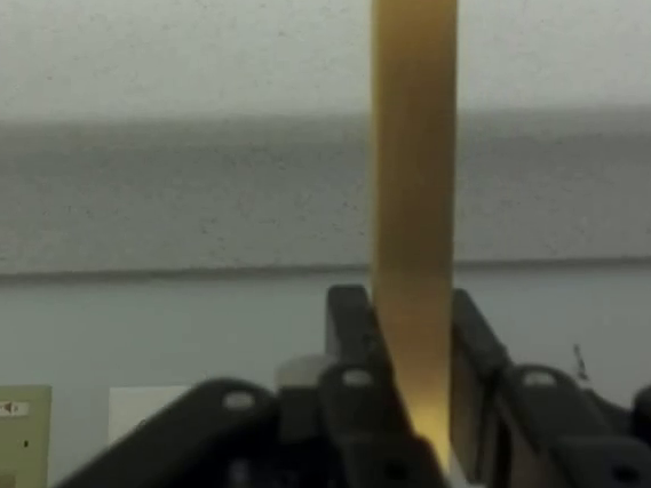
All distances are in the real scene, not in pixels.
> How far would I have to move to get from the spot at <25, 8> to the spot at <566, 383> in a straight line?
Taking depth into account, the spot at <25, 8> and the spot at <566, 383> are 412 millimetres apart.
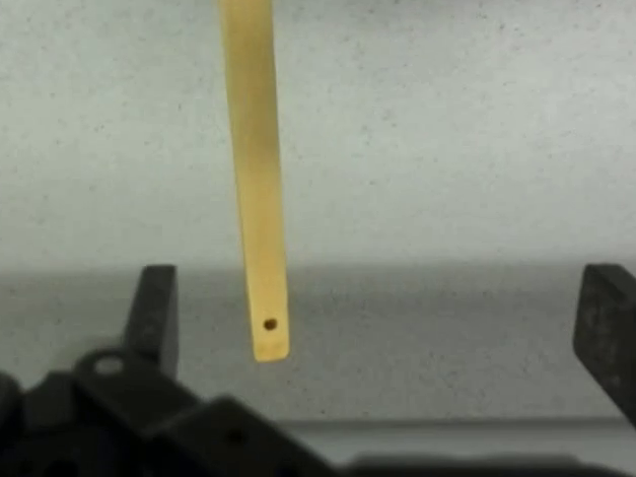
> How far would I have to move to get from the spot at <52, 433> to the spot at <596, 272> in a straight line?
Taking depth into account, the spot at <52, 433> and the spot at <596, 272> are 111 millimetres apart.
